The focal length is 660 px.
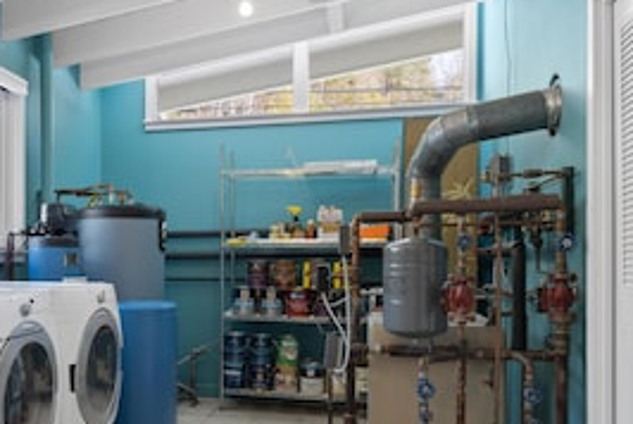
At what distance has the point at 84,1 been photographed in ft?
12.2

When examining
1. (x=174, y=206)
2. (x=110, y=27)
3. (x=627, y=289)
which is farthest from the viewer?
(x=174, y=206)

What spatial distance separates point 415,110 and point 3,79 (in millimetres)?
2939

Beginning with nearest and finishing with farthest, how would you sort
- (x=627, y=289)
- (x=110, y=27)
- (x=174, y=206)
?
(x=627, y=289), (x=110, y=27), (x=174, y=206)

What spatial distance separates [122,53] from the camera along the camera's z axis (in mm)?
4411

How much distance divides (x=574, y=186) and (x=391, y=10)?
241 cm

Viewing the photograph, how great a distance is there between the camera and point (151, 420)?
3355 mm

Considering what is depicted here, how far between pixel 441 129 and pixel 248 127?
2123mm

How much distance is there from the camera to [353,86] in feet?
17.4

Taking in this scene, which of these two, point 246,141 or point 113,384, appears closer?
point 113,384

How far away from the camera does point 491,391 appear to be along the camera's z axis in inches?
129

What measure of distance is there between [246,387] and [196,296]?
0.83 metres

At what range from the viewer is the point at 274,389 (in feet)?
15.4

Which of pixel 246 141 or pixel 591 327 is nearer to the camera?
pixel 591 327

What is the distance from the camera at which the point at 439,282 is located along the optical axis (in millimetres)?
2962

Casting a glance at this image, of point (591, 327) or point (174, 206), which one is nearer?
point (591, 327)

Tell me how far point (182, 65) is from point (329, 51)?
1164 mm

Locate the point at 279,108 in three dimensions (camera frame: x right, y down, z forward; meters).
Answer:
(-0.33, -0.79, 5.29)

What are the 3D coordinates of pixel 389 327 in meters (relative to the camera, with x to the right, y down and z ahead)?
(0.29, 0.51, 2.99)

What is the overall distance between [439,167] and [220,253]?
2054mm

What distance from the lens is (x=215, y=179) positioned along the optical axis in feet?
17.0

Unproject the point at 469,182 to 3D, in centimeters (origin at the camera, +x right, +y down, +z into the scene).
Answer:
(87, -16, 436)

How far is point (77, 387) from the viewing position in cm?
265
